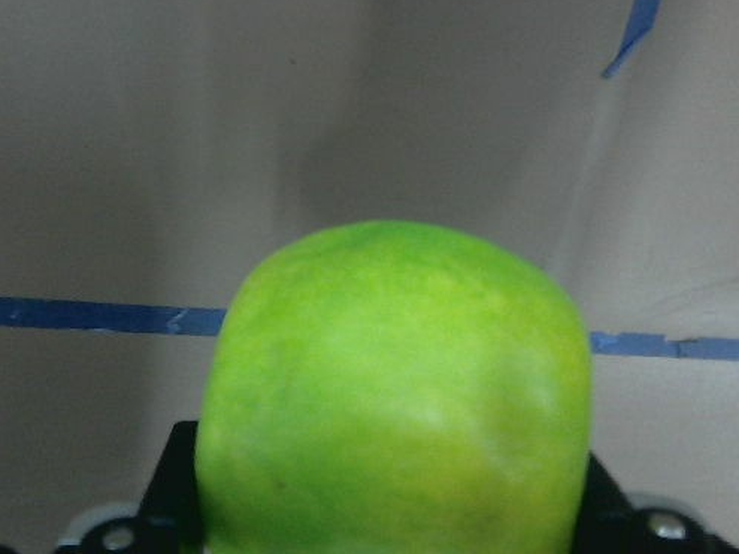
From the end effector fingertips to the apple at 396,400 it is 0.02 metres.
